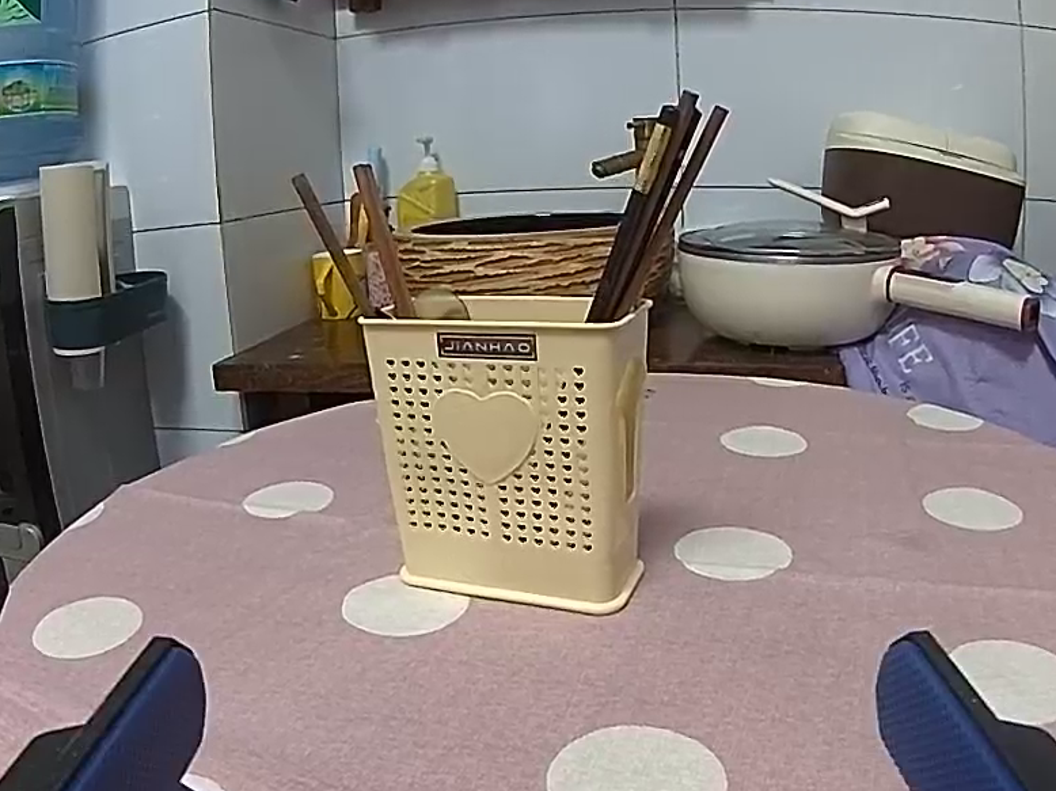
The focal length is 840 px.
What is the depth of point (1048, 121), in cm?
117.6
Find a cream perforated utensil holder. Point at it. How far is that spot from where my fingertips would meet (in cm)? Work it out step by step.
Where the fingertips would meet: pixel (543, 626), depth ≈ 12.9 cm
Cream perforated utensil holder: pixel (512, 418), depth ≈ 41.8 cm
Ahead = object depth - fingertip depth = 41.8 - 12.9 = 28.9 cm
Right of the fingertips ≈ -1.3 cm
Down from the fingertips ≈ -2.5 cm
Straight-line distance = √(ahead² + right² + down²) = √(28.9² + (-1.3)² + (-2.5)²) = 29.0 cm
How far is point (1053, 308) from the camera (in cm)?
80.0
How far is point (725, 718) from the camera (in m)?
0.339
